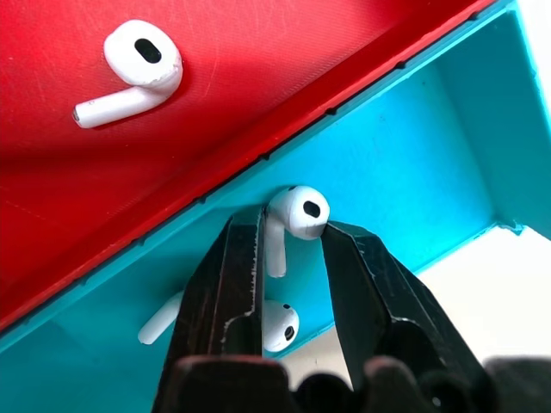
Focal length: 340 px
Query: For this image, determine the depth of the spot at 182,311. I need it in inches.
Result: Maybe 2.4 inches.
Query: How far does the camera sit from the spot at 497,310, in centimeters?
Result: The spot at 497,310 sits about 14.7 centimeters away.
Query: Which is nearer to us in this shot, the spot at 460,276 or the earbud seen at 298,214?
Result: That would be the earbud seen at 298,214.
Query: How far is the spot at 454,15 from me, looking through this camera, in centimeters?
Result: The spot at 454,15 sits about 7.5 centimeters away.
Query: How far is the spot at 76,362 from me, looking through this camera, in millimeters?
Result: That's 117 millimeters.
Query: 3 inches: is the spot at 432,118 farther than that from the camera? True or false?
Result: true
